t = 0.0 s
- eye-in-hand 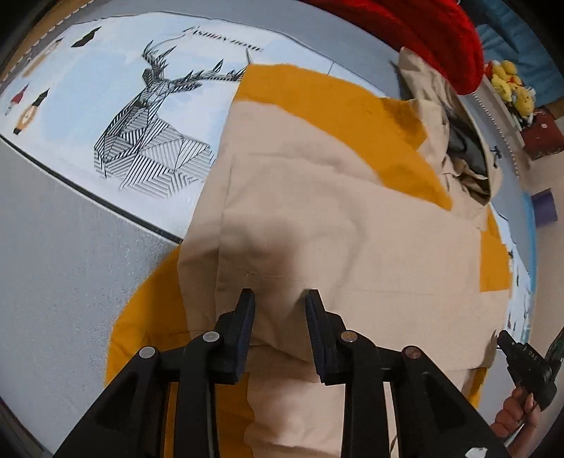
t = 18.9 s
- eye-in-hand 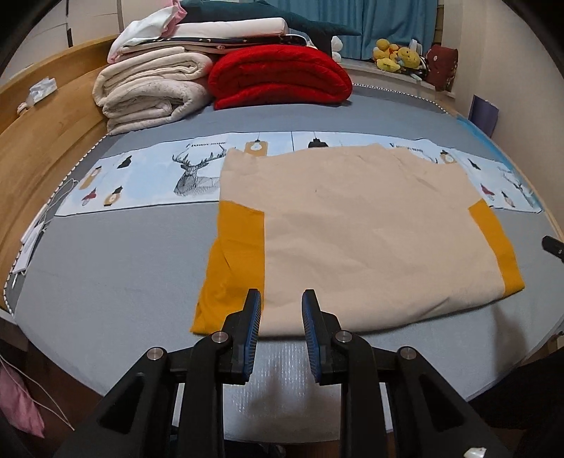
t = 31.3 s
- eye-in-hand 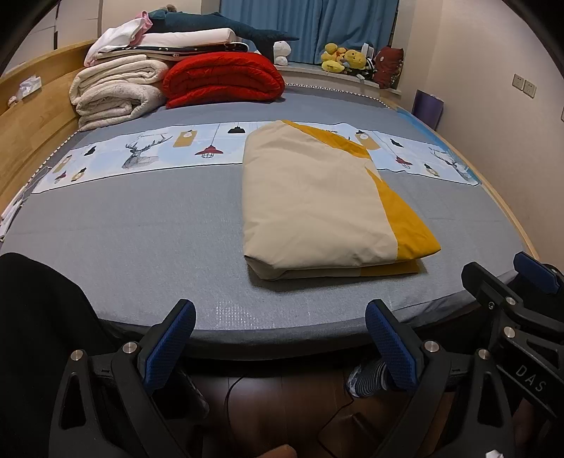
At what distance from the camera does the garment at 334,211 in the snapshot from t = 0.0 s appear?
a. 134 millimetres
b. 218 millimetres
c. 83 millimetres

a.

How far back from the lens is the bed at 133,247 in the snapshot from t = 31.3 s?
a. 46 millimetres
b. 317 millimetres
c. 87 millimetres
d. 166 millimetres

b.

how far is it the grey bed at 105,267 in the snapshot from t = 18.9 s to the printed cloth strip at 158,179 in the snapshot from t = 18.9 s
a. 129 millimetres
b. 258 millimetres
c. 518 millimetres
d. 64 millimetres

b.

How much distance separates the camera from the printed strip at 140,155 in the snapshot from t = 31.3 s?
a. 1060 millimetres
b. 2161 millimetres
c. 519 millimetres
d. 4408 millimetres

c.

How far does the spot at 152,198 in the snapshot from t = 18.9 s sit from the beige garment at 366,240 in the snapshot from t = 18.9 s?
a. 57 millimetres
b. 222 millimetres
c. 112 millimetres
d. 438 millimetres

d.

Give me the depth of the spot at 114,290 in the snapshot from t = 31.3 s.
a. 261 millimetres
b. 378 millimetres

a.

